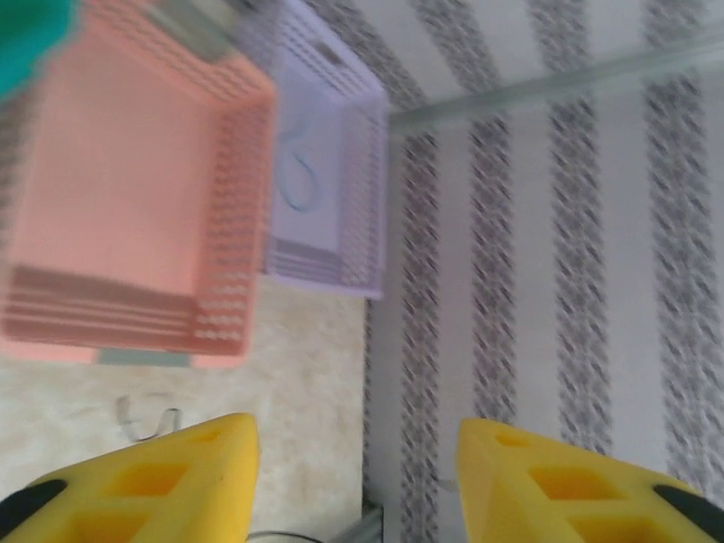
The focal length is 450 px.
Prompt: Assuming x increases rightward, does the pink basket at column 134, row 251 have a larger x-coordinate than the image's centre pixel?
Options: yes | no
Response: no

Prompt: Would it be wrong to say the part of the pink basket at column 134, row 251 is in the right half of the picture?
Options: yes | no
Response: yes

